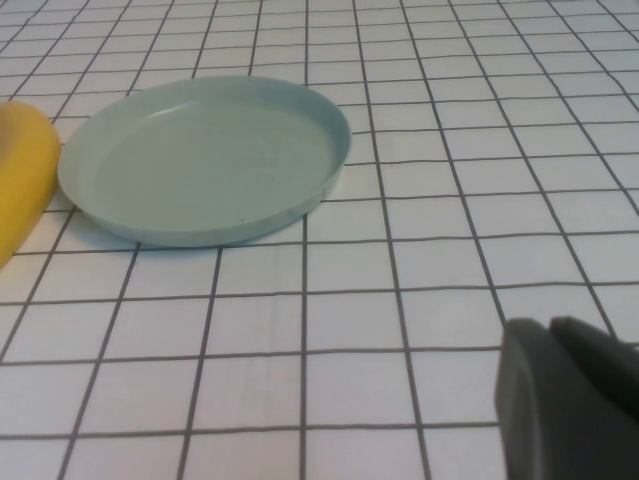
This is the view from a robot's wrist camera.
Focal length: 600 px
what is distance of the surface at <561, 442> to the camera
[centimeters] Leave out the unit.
7.2
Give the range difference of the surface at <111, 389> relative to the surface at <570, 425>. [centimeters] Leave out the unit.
21.0
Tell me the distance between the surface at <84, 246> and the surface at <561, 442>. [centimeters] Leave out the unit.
34.3
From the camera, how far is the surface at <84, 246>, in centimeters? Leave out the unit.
36.9
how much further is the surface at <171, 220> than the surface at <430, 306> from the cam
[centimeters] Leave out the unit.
6.4
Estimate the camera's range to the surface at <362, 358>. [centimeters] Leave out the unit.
29.4
